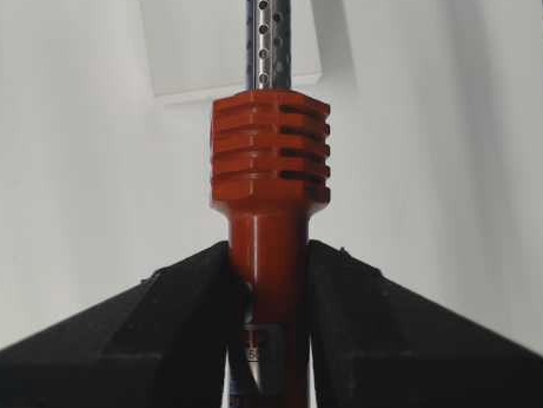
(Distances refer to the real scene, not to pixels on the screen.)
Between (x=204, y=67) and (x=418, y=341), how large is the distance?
170 mm

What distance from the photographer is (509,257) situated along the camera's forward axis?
0.256 m

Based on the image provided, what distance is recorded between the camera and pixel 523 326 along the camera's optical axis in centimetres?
25.5

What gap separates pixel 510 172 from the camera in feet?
0.845

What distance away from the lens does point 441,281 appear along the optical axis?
0.255 m

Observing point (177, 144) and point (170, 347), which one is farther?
point (177, 144)

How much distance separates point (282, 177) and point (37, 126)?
5.42 inches

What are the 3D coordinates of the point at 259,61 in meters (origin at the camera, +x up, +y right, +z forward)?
(0.028, -0.002, 0.154)

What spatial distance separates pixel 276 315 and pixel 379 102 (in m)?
0.129

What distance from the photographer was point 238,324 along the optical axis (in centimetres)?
14.7

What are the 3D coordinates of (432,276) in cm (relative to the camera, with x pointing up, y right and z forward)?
(-2.4, 5.4, 25.5)

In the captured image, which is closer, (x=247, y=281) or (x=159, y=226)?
(x=247, y=281)

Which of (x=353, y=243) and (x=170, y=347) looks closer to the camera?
(x=170, y=347)

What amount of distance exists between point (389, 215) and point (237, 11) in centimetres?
8.2

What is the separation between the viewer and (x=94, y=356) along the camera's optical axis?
8.1cm

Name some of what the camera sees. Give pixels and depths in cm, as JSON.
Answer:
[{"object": "soldering iron", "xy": [267, 217], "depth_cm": 14.8}]

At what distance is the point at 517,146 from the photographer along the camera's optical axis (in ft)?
0.846

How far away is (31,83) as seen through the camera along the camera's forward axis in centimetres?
25.6
